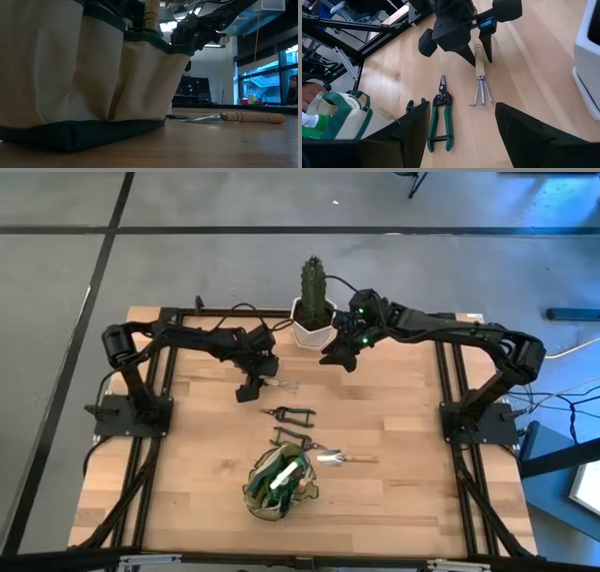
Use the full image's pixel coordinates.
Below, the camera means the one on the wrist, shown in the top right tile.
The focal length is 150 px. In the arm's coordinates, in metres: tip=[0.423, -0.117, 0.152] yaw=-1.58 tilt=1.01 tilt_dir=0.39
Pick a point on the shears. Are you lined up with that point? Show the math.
Shears: at (448, 122)
Going straight down, the gripper lands at: (513, 142)
Offset right in the picture ≈ -0.107 m
Offset up in the picture ≈ 0.044 m
Picture right, in the arm's axes = (cos(yaw), sin(yaw)) = (cos(-1.58), sin(-1.58)) = (-0.009, -1.000)
Picture up, in the arm's axes = (-sin(yaw), cos(yaw)) = (1.000, -0.009)
Move = offset right · picture right + offset up · picture up = -0.107 · (-0.009, -1.000) + 0.044 · (1.000, -0.009) = (0.045, 0.107) m
Target = tip + move = (0.423, -0.117) + (0.045, 0.107) = (0.468, -0.010) m
Length of the move = √(0.045² + 0.107²) = 0.116 m
Lined up (within 0.02 m)? 0.116 ≥ 0.02, so no
